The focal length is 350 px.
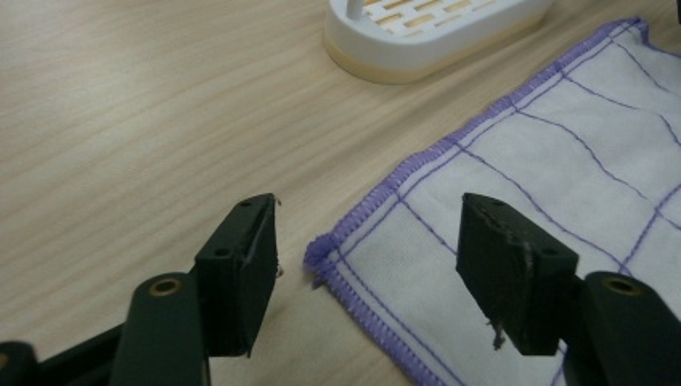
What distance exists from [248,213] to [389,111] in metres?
0.11

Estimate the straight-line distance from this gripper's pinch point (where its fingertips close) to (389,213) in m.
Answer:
0.03

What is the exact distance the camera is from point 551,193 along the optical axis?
0.16m

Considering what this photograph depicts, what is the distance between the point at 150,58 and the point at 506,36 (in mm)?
201

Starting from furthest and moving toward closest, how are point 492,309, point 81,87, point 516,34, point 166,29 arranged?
point 516,34, point 166,29, point 81,87, point 492,309

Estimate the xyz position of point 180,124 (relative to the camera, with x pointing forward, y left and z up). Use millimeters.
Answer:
(155, 72, 31)

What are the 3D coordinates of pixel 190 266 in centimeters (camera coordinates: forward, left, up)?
(12.4, 5.4, -2.6)

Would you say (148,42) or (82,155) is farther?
(148,42)

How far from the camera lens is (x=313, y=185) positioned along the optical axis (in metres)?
0.15

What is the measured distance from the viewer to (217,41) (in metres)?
0.19

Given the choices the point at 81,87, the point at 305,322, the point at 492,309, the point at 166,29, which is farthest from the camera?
the point at 166,29

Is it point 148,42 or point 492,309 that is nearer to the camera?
point 492,309

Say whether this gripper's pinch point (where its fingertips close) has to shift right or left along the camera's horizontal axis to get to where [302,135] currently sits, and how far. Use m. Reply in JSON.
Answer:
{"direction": "left", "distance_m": 0.027}

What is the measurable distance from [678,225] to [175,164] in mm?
220

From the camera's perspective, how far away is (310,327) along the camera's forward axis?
0.387ft

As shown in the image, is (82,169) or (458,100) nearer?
(82,169)

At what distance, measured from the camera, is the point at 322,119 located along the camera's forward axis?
165 mm

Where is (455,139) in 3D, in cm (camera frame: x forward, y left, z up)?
(16.6, -5.5, 2.6)

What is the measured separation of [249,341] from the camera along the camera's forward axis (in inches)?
2.80

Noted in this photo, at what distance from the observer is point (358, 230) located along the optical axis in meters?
0.14

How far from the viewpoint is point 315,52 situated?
7.43 inches

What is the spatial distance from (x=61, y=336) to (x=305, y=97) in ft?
0.43

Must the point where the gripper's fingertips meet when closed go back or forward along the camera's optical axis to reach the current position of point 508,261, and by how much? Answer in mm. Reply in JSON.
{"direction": "back", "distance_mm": 38}

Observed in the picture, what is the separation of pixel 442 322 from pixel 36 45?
8.89 inches

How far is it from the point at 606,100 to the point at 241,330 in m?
0.22

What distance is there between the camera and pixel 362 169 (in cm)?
15.3

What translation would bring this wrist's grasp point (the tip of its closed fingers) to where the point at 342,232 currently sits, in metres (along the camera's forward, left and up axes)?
(0.021, 0.009, -0.008)
